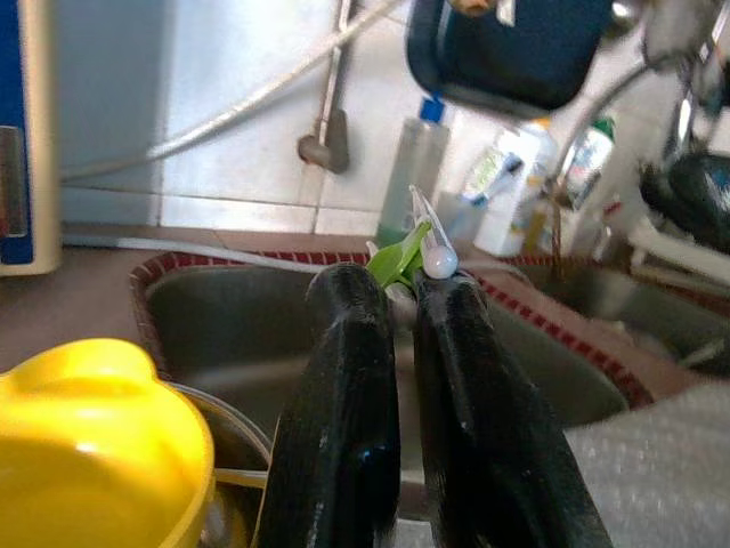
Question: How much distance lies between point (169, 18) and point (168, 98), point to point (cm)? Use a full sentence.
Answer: Point (169, 18) and point (168, 98) sit about 7.2cm from each other.

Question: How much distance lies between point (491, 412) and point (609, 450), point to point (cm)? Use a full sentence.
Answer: Point (491, 412) and point (609, 450) sit about 27.9cm from each other.

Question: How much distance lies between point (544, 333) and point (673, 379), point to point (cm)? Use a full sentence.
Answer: Point (544, 333) and point (673, 379) sit about 13.1cm from each other.

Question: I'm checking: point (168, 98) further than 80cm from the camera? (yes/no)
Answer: No

